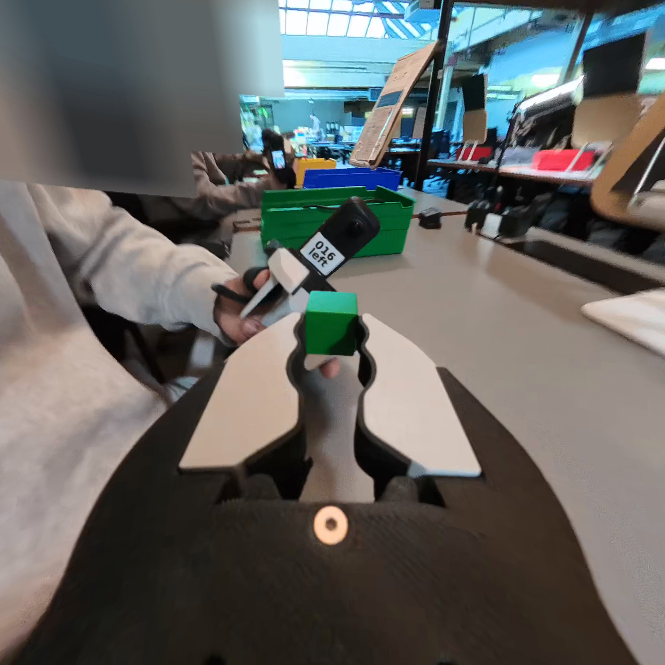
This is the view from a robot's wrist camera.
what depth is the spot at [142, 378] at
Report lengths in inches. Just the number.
13.7
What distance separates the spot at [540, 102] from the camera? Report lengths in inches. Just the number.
67.2
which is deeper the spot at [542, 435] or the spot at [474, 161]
spot at [474, 161]
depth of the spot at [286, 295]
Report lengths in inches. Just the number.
8.4
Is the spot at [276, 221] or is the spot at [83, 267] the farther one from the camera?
spot at [276, 221]
